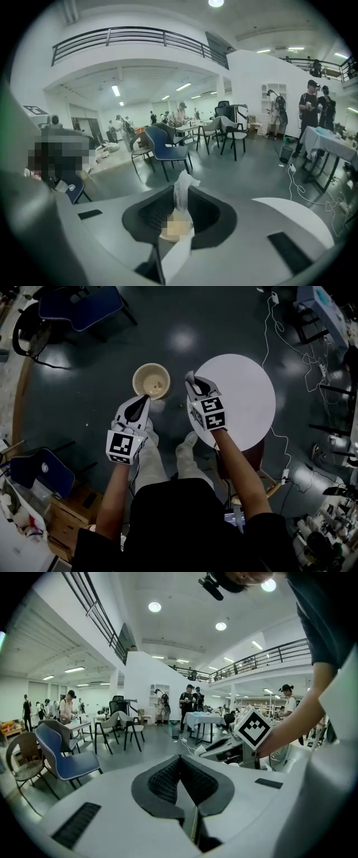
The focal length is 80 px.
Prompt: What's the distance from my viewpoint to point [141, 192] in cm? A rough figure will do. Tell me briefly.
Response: It's 112 cm away.

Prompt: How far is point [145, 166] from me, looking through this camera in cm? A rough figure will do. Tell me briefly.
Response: Maybe 179 cm.

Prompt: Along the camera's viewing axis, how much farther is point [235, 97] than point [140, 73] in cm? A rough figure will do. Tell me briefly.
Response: 100 cm.

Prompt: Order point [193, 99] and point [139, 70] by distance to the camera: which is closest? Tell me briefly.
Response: Point [139, 70] is the nearer one.

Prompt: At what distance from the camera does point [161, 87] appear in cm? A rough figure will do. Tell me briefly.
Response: Close to 398 cm.

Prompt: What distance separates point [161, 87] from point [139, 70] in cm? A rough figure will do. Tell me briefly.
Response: Just about 198 cm.

